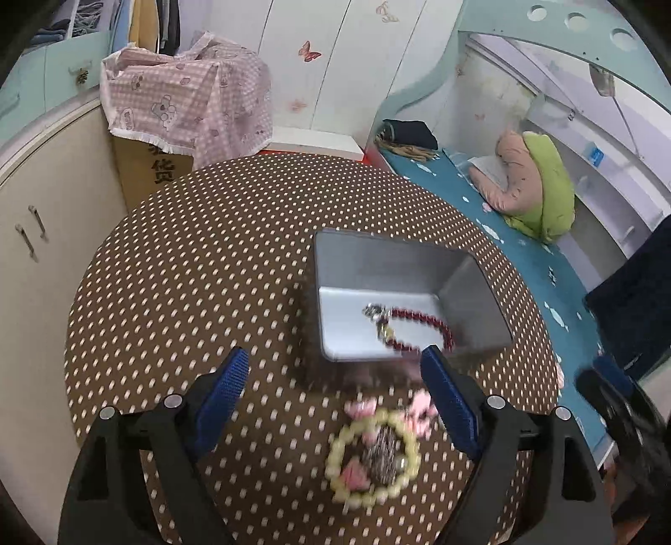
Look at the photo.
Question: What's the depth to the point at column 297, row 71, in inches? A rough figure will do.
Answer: ~43 in.

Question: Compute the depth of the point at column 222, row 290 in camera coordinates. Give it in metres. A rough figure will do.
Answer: ~0.21 m.

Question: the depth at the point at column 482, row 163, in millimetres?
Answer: ~1295 mm.

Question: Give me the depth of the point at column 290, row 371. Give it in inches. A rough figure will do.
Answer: ~7 in.

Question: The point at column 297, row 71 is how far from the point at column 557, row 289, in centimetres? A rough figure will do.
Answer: ~179 cm.

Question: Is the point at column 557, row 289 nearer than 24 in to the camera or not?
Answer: Nope.

